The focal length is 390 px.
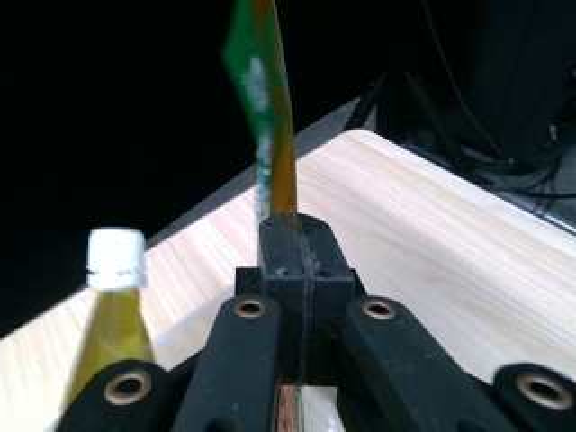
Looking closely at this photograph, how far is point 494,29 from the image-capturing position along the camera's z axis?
109.2cm

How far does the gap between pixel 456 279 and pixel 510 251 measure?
0.06 m

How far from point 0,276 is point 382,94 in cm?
119.6

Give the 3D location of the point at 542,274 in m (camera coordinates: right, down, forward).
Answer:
(0.200, 0.046, 0.327)

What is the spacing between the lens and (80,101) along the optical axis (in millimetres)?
616

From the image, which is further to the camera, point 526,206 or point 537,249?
point 526,206

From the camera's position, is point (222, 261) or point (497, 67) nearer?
point (222, 261)

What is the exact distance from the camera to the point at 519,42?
1.07 meters

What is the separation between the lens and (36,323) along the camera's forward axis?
1.157 feet

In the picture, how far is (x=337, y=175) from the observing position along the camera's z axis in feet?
1.45

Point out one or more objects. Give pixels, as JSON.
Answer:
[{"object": "yellow pouch", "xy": [112, 315]}, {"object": "green packet", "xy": [265, 99]}]

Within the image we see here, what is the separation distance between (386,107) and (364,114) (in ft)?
0.27

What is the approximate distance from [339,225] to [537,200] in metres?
1.14

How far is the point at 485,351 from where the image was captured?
0.29m

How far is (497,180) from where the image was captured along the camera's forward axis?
1348mm

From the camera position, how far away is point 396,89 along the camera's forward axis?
1.33 meters

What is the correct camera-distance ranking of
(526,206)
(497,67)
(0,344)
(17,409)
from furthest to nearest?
(526,206), (497,67), (0,344), (17,409)

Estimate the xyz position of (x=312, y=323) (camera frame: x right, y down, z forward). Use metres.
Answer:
(0.005, 0.022, 0.080)
